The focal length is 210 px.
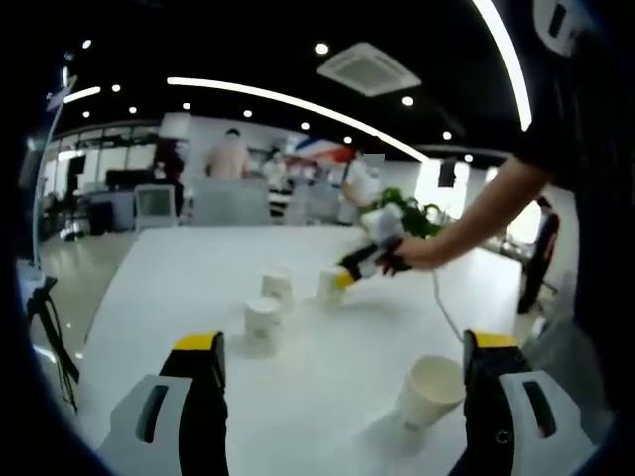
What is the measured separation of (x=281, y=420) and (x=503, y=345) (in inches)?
9.30

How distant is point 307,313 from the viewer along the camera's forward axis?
41.4 cm

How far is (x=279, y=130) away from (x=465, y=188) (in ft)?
16.754

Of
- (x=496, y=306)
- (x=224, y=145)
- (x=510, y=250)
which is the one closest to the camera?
(x=496, y=306)

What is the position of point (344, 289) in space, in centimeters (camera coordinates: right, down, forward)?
(1.1, 9.6, 45.0)

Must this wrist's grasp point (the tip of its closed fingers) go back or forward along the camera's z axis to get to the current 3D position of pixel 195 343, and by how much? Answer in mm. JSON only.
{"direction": "back", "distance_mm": 44}

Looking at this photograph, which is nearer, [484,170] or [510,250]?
[510,250]

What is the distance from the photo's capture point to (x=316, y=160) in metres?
5.524

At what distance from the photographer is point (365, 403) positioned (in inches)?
8.68

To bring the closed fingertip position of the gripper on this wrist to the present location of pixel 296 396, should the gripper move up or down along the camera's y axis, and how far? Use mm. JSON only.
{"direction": "down", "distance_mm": 144}

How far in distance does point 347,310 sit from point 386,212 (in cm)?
22.6

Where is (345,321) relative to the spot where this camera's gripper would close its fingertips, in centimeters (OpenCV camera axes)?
(1.5, 10.6, 28.6)

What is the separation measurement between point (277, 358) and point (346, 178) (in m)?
1.620

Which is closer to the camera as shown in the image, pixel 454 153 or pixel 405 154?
pixel 454 153

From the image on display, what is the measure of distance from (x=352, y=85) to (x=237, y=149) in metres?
1.677

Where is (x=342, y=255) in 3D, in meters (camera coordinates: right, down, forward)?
(0.012, 0.043, 0.855)

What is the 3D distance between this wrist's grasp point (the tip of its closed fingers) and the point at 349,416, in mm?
177

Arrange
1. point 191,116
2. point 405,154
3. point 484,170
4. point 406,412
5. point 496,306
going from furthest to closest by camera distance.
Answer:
point 405,154 > point 484,170 > point 191,116 > point 496,306 > point 406,412

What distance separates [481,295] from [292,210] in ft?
7.410

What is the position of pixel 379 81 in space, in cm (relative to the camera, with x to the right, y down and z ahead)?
(48.4, -198.6, 198.8)

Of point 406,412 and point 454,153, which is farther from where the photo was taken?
point 454,153

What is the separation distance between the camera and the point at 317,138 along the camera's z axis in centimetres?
539.8

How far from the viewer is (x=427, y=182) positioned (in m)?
5.259

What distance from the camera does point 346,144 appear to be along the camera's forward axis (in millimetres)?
5963

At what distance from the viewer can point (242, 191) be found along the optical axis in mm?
1070

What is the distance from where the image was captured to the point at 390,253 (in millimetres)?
414

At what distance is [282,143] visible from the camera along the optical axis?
16.052 feet
